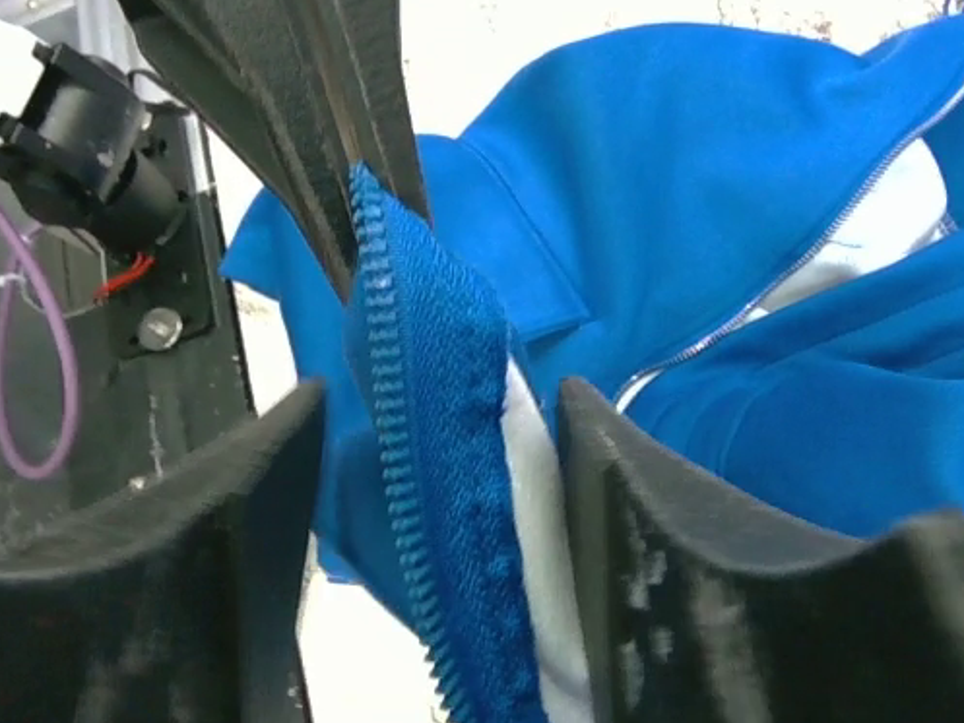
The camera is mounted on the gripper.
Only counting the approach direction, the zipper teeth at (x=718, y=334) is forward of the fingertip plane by 147 millimetres.
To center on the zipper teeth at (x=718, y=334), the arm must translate right.
